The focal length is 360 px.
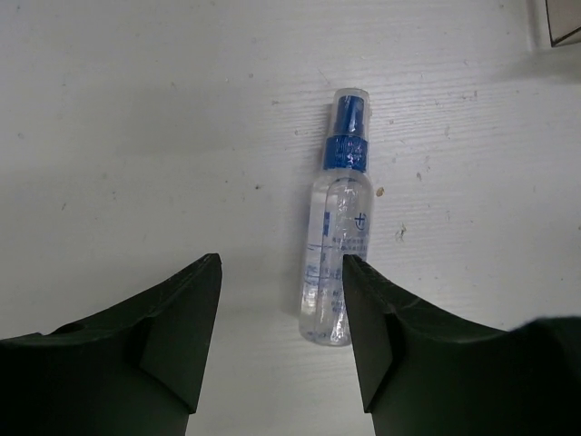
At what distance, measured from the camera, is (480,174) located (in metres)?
0.208

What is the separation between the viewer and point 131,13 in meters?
0.198

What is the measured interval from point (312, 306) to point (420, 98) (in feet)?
0.438

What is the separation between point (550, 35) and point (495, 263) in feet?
0.446

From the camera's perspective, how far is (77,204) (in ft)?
0.665

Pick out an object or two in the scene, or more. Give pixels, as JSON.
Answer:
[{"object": "small clear spray bottle", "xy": [336, 228]}]

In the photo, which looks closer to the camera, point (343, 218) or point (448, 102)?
point (343, 218)

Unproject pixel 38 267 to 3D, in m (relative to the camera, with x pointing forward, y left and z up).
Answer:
(0.204, 0.148, -0.026)

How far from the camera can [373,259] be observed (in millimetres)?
209

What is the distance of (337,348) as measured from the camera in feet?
0.695

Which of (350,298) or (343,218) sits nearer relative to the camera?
(350,298)

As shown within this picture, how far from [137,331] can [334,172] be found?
0.131 metres

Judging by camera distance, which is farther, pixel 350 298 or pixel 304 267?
pixel 304 267

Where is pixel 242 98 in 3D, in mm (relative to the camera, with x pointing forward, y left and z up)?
(202, 29, 71)

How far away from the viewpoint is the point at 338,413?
21.4 centimetres

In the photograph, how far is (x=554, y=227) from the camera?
21.1 cm

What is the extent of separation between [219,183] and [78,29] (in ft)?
0.383

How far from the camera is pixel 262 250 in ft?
0.679
